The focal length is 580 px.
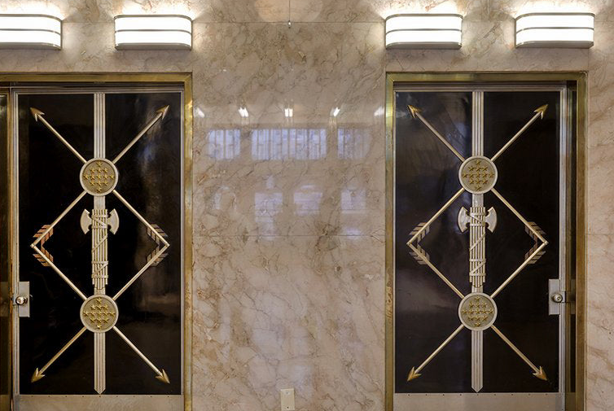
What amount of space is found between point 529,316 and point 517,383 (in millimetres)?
383

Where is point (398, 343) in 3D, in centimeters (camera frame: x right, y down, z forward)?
(51, 78, 328)

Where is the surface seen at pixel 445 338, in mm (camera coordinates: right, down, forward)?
(780, 749, 3296)

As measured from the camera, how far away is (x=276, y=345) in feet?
10.2

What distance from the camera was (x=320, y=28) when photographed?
10.3ft

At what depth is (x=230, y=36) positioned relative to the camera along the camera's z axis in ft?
10.2

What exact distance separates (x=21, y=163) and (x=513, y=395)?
120 inches

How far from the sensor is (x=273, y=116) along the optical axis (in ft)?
10.2

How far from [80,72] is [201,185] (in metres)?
0.88

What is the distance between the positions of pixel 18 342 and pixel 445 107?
8.96 feet

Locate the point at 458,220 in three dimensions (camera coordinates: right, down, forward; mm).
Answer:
(848, 84, 3305)

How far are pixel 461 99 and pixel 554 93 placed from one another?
0.52 m

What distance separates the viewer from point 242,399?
309 centimetres

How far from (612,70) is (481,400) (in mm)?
1930

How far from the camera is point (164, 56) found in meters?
3.09

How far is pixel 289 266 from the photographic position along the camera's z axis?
3.12 m

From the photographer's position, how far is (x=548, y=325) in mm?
3326

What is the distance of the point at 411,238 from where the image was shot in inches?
130
